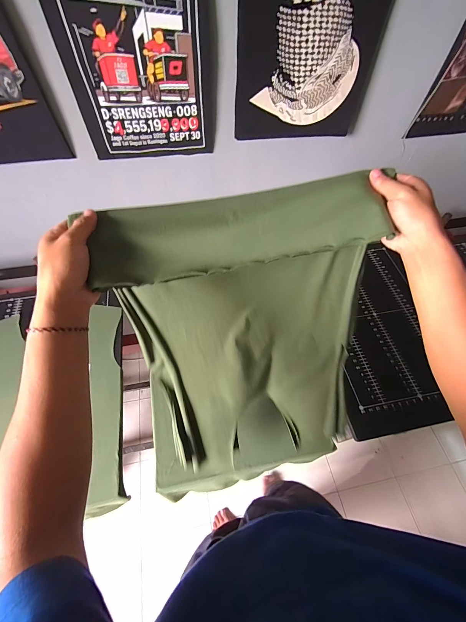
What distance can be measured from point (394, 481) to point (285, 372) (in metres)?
1.320

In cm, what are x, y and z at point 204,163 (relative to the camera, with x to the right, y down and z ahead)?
(-8.4, -43.9, 80.8)

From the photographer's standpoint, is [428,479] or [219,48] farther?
[428,479]

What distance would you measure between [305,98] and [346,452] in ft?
5.132

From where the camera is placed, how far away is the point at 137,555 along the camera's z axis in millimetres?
1215

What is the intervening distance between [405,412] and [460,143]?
106.4 cm

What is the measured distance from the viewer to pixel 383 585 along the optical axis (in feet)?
0.811

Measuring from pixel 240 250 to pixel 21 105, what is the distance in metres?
0.657

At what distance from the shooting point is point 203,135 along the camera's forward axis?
0.736 meters

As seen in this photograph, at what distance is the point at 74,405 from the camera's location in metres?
0.296

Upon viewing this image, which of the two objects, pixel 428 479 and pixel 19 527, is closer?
pixel 19 527

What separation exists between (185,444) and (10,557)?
313 millimetres

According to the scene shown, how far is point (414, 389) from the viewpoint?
2.343 ft

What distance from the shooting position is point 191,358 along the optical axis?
0.522 meters

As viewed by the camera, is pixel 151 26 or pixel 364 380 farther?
pixel 364 380

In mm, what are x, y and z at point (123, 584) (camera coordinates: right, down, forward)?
(-470, 1169, 1163)

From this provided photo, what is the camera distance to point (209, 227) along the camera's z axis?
363mm

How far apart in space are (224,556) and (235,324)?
1.131 feet

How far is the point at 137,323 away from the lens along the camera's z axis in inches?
18.27

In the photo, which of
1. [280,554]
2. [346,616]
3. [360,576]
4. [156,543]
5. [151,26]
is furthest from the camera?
[156,543]

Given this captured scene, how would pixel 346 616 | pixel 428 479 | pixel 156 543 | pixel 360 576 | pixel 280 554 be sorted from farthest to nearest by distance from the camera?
pixel 428 479, pixel 156 543, pixel 280 554, pixel 360 576, pixel 346 616

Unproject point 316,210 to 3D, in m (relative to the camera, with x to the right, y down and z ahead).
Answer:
(0.114, -0.137, 0.371)

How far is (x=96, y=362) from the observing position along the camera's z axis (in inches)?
27.68
